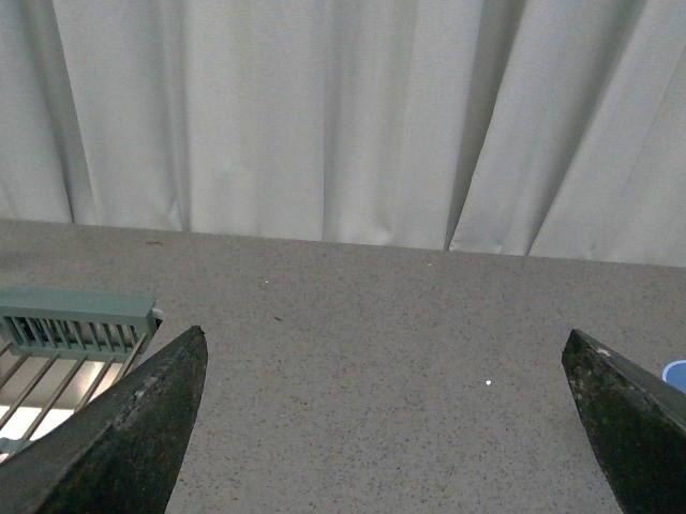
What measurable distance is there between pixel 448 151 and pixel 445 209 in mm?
87

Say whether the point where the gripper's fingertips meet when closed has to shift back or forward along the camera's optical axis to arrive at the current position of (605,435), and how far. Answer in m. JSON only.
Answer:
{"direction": "back", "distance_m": 0.018}

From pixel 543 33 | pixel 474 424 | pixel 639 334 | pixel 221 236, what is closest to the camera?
pixel 474 424

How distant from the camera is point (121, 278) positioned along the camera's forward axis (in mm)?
558

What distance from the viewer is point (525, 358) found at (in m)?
0.48

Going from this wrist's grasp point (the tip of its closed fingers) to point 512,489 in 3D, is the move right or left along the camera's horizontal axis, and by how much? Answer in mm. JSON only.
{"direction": "right", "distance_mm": 134}

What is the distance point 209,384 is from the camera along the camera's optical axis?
423mm

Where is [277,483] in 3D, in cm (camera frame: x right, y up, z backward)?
(-5.3, -17.8, -34.5)

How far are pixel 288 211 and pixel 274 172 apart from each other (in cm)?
6.3

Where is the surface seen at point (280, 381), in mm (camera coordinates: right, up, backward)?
(-62, -119, -431)

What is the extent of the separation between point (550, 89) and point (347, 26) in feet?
0.85

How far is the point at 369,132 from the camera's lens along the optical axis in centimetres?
56.9

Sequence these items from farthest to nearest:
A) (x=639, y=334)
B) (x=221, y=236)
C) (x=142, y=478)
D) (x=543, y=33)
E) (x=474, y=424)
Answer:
(x=221, y=236)
(x=639, y=334)
(x=543, y=33)
(x=474, y=424)
(x=142, y=478)

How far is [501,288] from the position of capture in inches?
23.20

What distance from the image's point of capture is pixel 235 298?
53.7 cm

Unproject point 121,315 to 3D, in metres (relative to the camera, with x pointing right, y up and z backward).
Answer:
(-0.234, -0.055, -0.450)

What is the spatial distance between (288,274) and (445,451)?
304 millimetres

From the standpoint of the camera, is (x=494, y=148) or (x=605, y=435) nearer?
(x=605, y=435)

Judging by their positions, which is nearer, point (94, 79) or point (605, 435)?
point (605, 435)

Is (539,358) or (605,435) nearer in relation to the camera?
(605,435)

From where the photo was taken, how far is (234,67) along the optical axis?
0.53m

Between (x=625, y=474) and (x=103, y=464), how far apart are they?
0.09 meters

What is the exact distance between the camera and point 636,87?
50.8 centimetres

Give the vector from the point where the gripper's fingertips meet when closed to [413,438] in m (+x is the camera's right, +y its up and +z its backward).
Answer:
(0.055, -0.138, -0.286)

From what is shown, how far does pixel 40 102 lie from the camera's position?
22.60 inches

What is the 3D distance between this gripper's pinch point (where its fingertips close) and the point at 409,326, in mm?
421

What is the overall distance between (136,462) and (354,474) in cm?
32.0
